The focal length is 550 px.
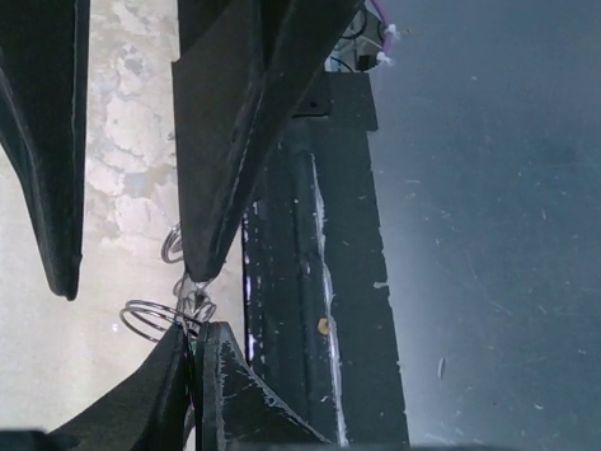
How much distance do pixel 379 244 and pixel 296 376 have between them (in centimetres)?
12.7

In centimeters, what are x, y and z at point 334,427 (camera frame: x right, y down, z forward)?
(2.3, 14.1, 38.3)

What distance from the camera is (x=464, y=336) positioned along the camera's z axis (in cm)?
43.0

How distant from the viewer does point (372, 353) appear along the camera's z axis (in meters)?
0.411

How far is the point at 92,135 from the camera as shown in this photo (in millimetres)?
455

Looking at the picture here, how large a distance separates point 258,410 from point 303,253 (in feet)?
1.152

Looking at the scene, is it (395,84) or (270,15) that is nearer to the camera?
(270,15)

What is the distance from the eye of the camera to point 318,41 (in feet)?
0.338

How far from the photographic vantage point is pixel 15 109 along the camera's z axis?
0.087 m

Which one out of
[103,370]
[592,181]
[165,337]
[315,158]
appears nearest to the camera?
[165,337]

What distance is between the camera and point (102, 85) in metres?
0.479

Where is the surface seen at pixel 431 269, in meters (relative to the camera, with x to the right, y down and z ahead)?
(0.102, 0.036, 0.450)

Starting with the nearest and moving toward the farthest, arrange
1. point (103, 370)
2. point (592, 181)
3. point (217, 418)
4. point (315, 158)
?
1. point (217, 418)
2. point (103, 370)
3. point (315, 158)
4. point (592, 181)

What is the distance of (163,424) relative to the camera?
0.267 ft

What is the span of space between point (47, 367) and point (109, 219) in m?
0.125

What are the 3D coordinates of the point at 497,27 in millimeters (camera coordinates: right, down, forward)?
(196, -200, 585)

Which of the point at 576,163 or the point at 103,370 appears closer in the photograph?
the point at 103,370

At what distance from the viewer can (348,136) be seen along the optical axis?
1.617 ft

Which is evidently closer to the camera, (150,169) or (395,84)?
(150,169)

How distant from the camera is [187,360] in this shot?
119 mm

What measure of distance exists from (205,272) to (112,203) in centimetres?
32.9

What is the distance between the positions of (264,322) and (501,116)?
29.9 cm

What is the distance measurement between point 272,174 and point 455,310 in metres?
0.182
